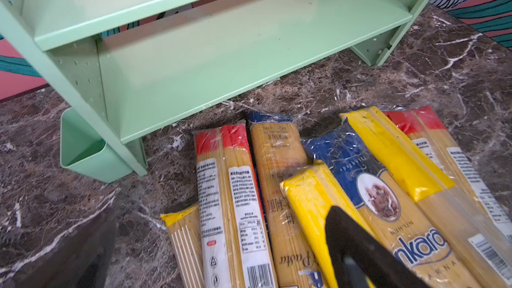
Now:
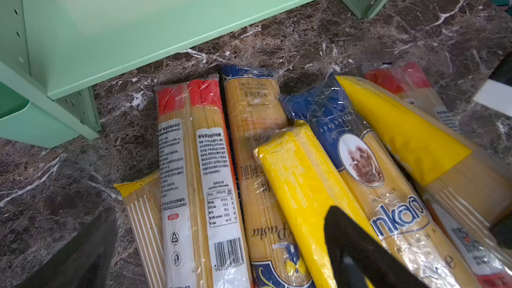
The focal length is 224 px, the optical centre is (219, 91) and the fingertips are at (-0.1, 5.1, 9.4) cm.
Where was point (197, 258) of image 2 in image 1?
[232, 279]
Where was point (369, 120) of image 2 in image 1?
[381, 160]
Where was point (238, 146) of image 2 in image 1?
[264, 182]
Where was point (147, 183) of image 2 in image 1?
[188, 214]
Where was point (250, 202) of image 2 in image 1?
[276, 232]
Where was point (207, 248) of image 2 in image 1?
[241, 271]
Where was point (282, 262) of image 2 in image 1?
out of view
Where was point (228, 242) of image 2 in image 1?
[259, 266]
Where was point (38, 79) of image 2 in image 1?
[114, 128]
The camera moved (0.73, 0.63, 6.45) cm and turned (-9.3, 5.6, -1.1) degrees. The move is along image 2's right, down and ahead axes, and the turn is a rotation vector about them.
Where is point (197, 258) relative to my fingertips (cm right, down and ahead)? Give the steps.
Match in image 1: (232, 279)
Lens distortion: small
Corrected for the turn = (232, 279) rotated by (9.3, -5.6, 1.1) degrees = (207, 224)
Shift in y = 224 - 258 = -34 px
Pixels from centre = 224 - 91 = 133 px
Depth = (focal length * move down - pixels from centre * move ahead) / shift = (224 * 0.63 - 133 * 6.45) / (-34) = (141.12 - 857.85) / (-34) = -716.73 / (-34) = 21.1 cm
Right of the camera: about -2.1 cm
Down from the camera: about 14.7 cm
Offset = (right, down, depth) - fingertips = (-2.1, 14.7, 21.1) - (-0.1, 5.1, 9.4) = (-2.0, 9.6, 11.7) cm
Is that point where the fingertips would close? no
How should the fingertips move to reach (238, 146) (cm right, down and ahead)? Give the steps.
Match in image 1: (264, 182)
Lens distortion: small
Corrected for the turn = (264, 182) rotated by (9.3, -5.6, 1.1) degrees = (239, 142)
Shift in y = 142 - 146 = -4 px, too small to triangulate
Depth: about 26.4 cm
Right of the camera: about 2.3 cm
Down from the camera: about 6.1 cm
Offset = (right, down, depth) - fingertips = (2.3, 6.1, 26.4) - (-0.1, 5.1, 9.4) = (2.4, 1.0, 17.0) cm
Is that point where the fingertips would close? no
